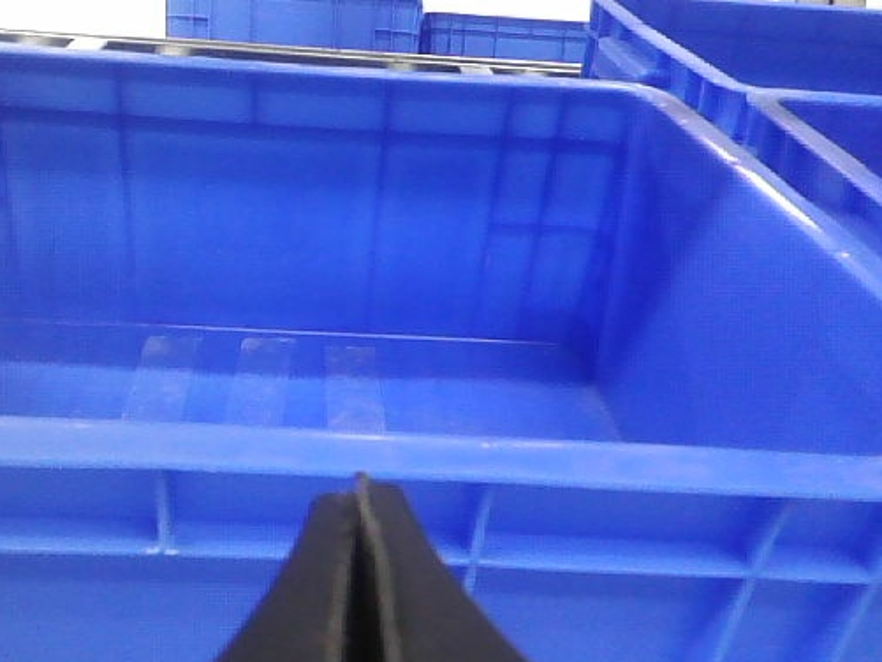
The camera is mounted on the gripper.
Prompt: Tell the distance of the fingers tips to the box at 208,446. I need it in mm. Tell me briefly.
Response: The distance from the fingertips to the box at 208,446 is 68 mm.

